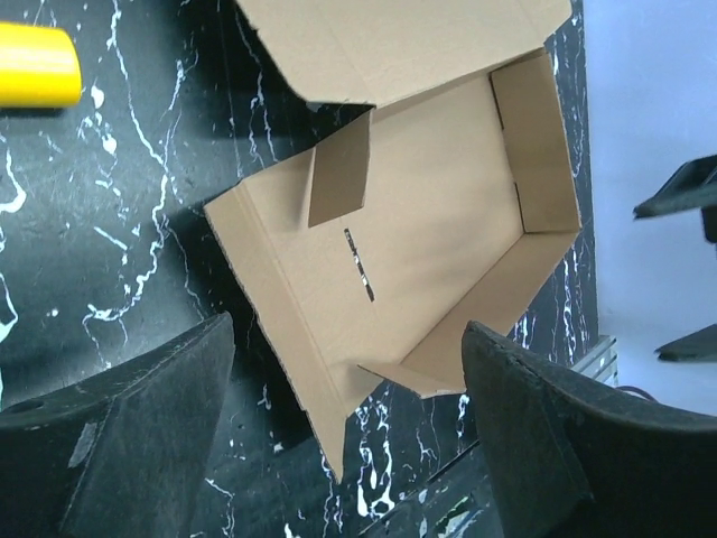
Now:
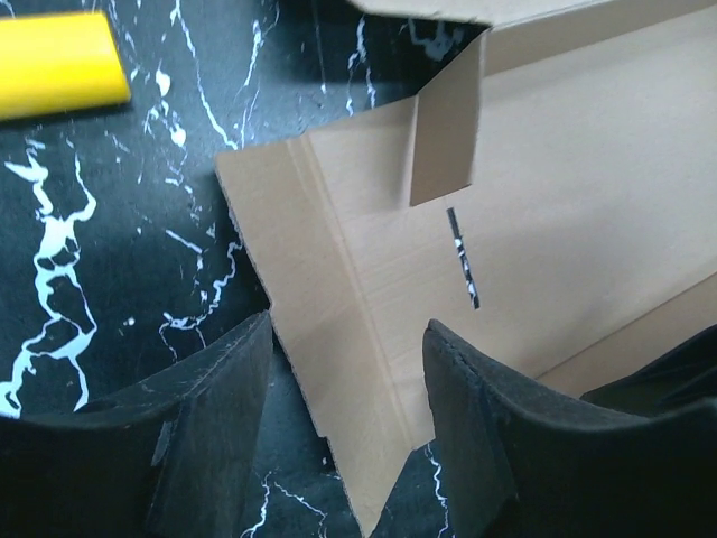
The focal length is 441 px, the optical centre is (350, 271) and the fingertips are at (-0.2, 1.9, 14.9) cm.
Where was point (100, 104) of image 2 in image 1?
[41, 107]
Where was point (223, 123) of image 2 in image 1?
[150, 139]
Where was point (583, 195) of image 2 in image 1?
[427, 213]
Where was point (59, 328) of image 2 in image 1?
out of view
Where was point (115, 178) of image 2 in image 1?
[47, 175]
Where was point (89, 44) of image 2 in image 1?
[53, 55]
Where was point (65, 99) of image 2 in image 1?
[18, 96]
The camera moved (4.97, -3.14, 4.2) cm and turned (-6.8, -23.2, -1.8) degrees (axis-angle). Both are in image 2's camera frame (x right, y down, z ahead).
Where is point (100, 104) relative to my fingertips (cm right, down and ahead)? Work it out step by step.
Match in image 1: (41, 107)
Lens distortion: small
Without the rotation = (41, 107) rotated by (6.8, 23.2, 1.8) degrees = (255, 72)
Parallax in x = 255 - 100 = 155 px
Pixels from centre = 255 - 350 = -95 px
Depth = (focal length * move right - pixels from centre * move ahead) / parallax = (441 * 4.97 - (-95) * 4.2) / 155 = (2191.77 - (-399)) / 155 = 2590.77 / 155 = 16.7 cm
Right of the camera: about -9.6 cm
Down from the camera: about -6.4 cm
From the fingertips = (right, down, depth) - fingertips = (-9.6, -6.4, 16.7) - (-0.2, 1.9, 14.9) = (-9.4, -8.3, 1.8) cm
Between the fingers? no
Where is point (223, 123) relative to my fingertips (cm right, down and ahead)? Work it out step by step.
Match in image 1: (150, 139)
Lens distortion: small
Without the rotation = (150, 139) rotated by (6.8, 23.2, 1.8) degrees = (342, 91)
Parallax in x = 342 - 223 = 119 px
Pixels from centre = 342 - 350 = -8 px
Depth = (focal length * move right - pixels from centre * move ahead) / parallax = (441 * 4.97 - (-8) * 4.2) / 119 = (2191.77 - (-33.6)) / 119 = 2225.37 / 119 = 18.7 cm
Right of the camera = (x - centre x) * depth / focal length = (223 - 350) * 18.7 / 441 = -5.4 cm
Down from the camera = (y - centre y) * depth / focal length = (123 - 271) * 18.7 / 441 = -6.3 cm
From the fingertips = (right, down, depth) - fingertips = (-5.4, -6.3, 18.7) - (-0.2, 1.9, 14.9) = (-5.2, -8.2, 3.8) cm
Between the fingers? no
